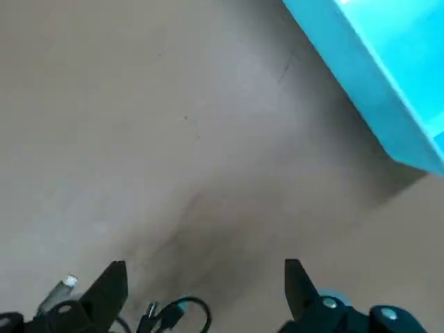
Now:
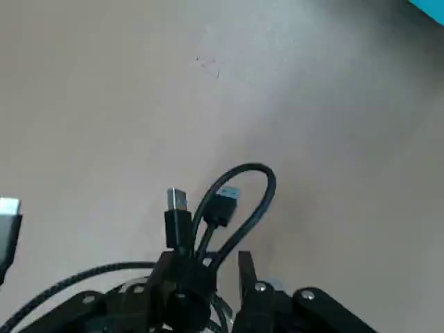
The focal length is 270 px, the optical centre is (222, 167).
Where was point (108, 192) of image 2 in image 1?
[72, 209]
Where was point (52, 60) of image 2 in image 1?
[52, 76]
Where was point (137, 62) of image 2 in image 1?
[130, 103]
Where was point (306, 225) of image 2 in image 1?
[238, 285]
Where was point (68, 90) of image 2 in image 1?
[59, 107]
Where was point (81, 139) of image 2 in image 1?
[59, 155]
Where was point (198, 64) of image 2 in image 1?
[183, 122]
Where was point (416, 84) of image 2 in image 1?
[359, 195]
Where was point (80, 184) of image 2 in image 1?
[47, 194]
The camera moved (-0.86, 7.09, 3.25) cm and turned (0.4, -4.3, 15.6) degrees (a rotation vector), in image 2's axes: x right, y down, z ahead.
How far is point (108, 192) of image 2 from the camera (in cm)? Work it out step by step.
Same point in image 1: (72, 209)
Lens distortion: small
Without the rotation = (72, 209) rotated by (-0.4, 4.3, -15.6) degrees = (113, 244)
Disparity in y = 244 - 192 = 52 px
Pixels from centre = 244 - 167 = 77 px
Depth = (focal length * move down - pixels from centre * move ahead) / disparity = (270 * 7.09 - 77 * 3.25) / 52 = (1914.3 - 250.25) / 52 = 1664.05 / 52 = 32.0 cm
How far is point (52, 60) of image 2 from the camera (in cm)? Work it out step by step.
Same point in image 1: (52, 76)
Lens distortion: small
Without the rotation = (52, 76) rotated by (-0.4, 4.3, -15.6) degrees = (62, 126)
Disparity in y = 126 - 60 = 66 px
Pixels from centre = 126 - 167 = -41 px
Depth = (focal length * move down - pixels from centre * move ahead) / disparity = (270 * 7.09 - (-41) * 3.25) / 66 = (1914.3 - (-133.25)) / 66 = 2047.55 / 66 = 31.0 cm
